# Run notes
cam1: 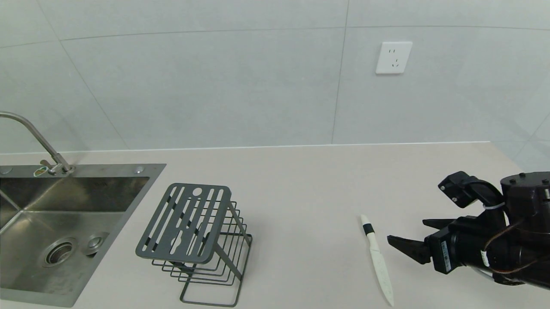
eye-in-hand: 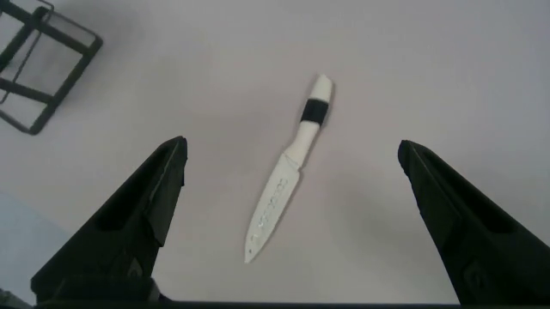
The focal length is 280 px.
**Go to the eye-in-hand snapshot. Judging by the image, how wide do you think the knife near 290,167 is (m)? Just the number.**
0.030

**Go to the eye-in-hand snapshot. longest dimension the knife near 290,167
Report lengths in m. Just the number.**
0.223

